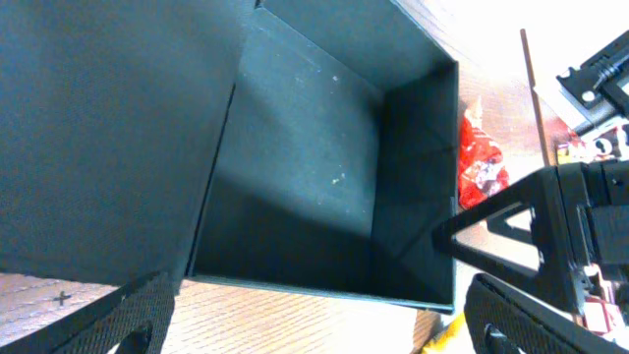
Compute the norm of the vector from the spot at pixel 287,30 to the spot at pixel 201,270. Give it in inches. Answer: Approx. 7.4 inches.
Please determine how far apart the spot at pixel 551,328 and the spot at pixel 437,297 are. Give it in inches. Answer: Approx. 6.7 inches.
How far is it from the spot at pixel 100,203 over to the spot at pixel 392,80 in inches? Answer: Approx. 10.3 inches.
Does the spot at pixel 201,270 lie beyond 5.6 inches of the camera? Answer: Yes.
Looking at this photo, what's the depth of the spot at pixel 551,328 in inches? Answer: Approx. 2.4 inches.
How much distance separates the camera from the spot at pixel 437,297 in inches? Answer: Approx. 8.6 inches.
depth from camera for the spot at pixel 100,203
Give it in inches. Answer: Approx. 4.2 inches.
